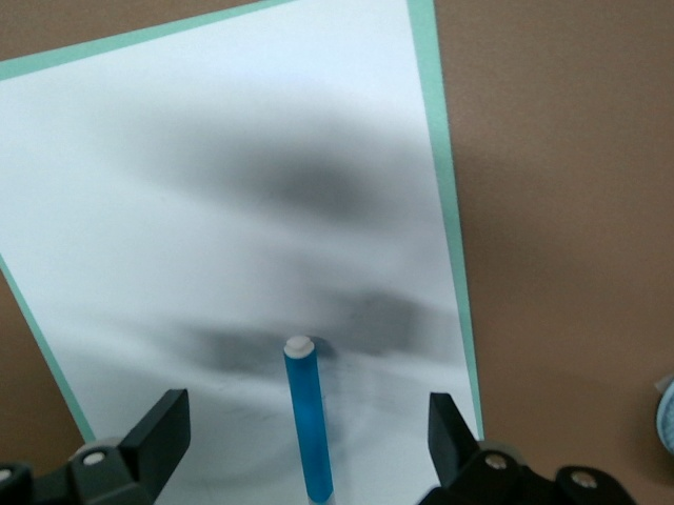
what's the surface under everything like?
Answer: it's a plain brown surface with a big white sheet edged in green on it.
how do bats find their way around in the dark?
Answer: most of them make high-pitched sounds and listen for the echoes.
Tell me how far into the scene point (154, 200) sits, measured from the camera. Measure in millimetres. Roughly is fine. Tell me briefly.
Answer: Around 187 millimetres.
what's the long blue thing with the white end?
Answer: looks like a marker
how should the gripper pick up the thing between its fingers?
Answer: close gently around its middle
In the actual world, the marker located at (308, 422) is how far from point (32, 457)? Measure in millimetres. Roughly is fine. Tell me briefly.
Answer: Approximately 165 millimetres.
Give the depth of point (454, 321) relative to the camera. Measure in millimetres. Roughly is fine. Tell me briefly.
Answer: 207 millimetres or so.
How much distance separates the camera from the marker located at (308, 422)? Measure in millimetres. Roughly is fine. Tell me briefly.
Answer: I'd say 210 millimetres.
